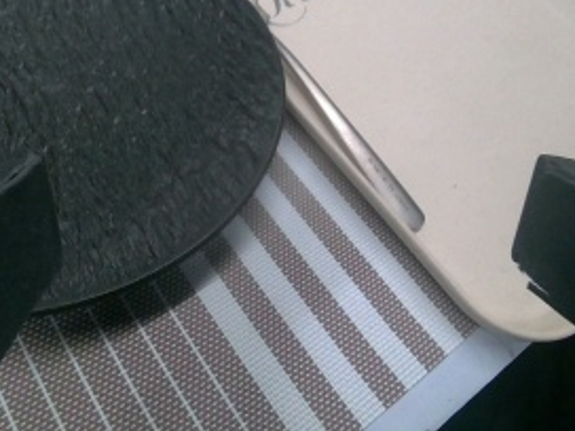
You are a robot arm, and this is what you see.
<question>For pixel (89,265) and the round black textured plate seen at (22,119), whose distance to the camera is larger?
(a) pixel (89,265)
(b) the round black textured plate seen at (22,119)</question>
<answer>b</answer>
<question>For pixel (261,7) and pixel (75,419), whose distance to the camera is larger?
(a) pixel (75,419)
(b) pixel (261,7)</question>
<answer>b</answer>
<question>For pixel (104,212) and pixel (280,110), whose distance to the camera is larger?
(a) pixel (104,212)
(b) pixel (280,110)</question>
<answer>b</answer>
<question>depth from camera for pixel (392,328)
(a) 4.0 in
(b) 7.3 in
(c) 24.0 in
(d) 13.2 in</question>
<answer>b</answer>
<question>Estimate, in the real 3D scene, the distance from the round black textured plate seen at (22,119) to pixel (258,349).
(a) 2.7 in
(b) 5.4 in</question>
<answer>b</answer>
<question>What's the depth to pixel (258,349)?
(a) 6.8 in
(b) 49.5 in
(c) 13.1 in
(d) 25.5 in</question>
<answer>a</answer>
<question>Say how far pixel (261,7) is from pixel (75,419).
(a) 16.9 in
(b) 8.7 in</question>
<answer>b</answer>
